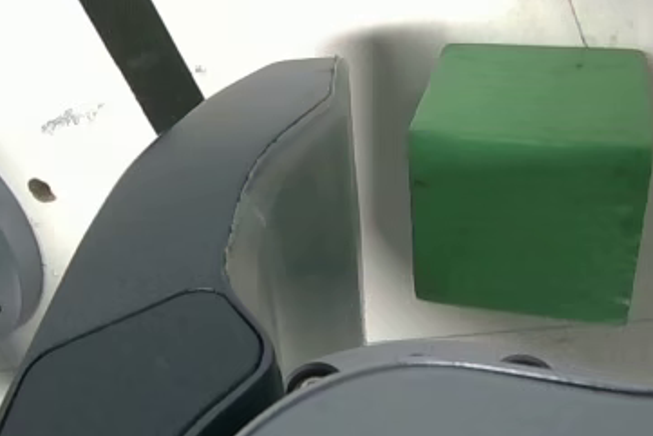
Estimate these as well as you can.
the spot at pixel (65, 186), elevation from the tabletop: 0.000 m
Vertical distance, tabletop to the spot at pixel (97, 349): 0.104 m
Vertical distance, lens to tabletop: 0.143 m
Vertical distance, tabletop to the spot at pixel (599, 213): 0.040 m
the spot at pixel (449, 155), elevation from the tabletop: 0.039 m
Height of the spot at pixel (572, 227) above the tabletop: 0.040 m
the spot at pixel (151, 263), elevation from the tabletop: 0.092 m
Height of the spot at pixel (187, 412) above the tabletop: 0.108 m
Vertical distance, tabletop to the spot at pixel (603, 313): 0.040 m
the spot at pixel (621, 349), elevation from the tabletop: 0.000 m
